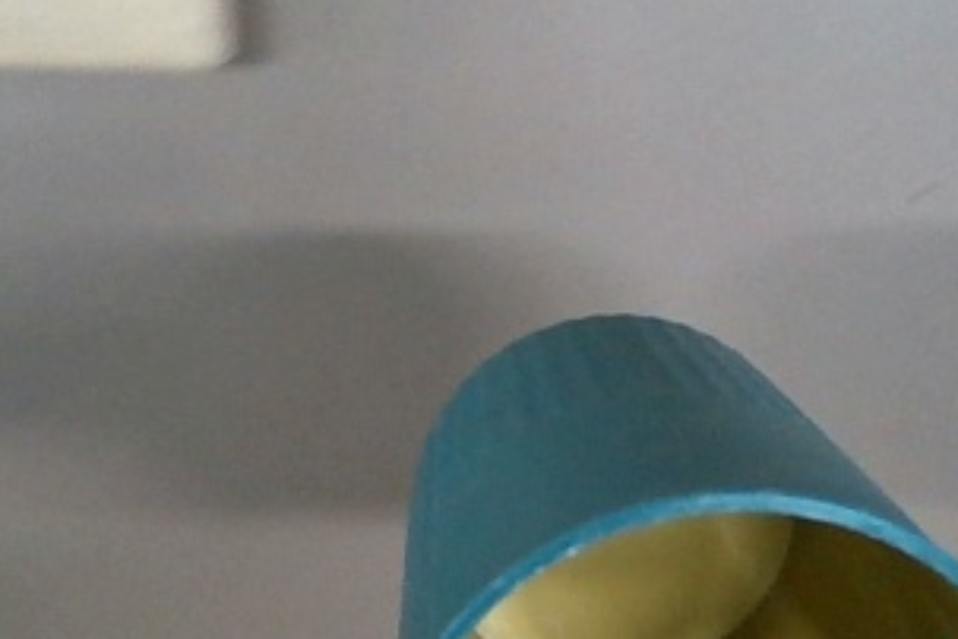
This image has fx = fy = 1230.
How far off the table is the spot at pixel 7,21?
1.6 cm
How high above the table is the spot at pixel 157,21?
1.6 cm
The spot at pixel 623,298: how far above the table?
0.0 cm
